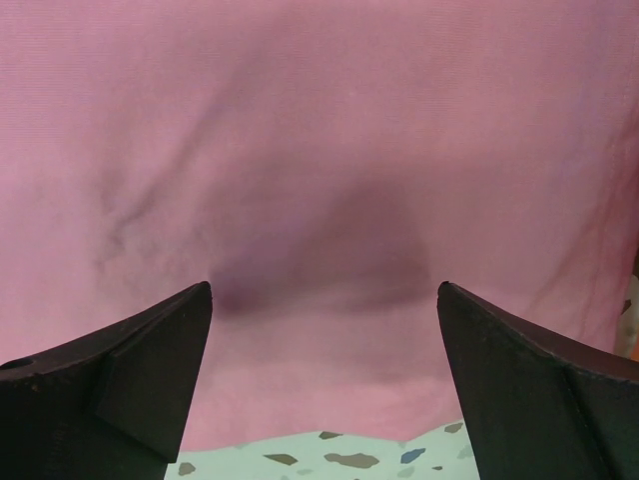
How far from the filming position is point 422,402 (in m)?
0.202

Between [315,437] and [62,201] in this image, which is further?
[315,437]

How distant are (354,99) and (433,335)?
11.1 cm

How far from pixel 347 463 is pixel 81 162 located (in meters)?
0.198

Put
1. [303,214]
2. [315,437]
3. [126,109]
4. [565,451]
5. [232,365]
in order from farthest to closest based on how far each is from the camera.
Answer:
1. [315,437]
2. [232,365]
3. [303,214]
4. [126,109]
5. [565,451]

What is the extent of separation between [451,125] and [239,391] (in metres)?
0.149

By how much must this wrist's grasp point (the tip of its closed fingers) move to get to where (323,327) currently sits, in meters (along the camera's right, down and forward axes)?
(0.000, 0.018, 0.025)

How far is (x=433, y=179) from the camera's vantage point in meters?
0.148

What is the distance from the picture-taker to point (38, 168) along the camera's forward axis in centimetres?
13.2

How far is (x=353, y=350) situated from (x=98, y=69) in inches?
5.75

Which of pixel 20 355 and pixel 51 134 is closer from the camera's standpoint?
pixel 51 134

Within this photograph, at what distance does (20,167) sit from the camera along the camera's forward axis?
132 mm

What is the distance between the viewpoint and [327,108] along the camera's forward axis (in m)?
0.133

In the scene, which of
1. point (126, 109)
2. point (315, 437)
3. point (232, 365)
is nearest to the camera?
point (126, 109)

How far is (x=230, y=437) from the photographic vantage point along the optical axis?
20.0cm

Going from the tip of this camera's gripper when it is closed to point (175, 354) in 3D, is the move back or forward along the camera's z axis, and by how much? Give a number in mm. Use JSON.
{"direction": "back", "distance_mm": 36}

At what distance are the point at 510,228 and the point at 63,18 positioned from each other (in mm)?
171

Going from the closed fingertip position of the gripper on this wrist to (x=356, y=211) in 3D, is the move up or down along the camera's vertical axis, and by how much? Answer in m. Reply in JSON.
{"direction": "up", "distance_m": 0.031}

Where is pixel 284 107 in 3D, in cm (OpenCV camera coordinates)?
(-1.5, -4.6, 13.2)

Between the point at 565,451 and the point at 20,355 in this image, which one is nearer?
the point at 565,451

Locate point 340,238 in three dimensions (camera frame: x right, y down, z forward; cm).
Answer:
(0.5, -0.3, 15.5)

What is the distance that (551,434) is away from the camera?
7.5cm

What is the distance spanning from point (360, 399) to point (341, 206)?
104 mm

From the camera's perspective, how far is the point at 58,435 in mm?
65

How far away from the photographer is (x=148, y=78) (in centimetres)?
12.4

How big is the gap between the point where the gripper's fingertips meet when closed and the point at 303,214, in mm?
31

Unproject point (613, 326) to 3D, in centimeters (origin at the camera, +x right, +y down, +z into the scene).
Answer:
(14.1, 3.9, 19.1)
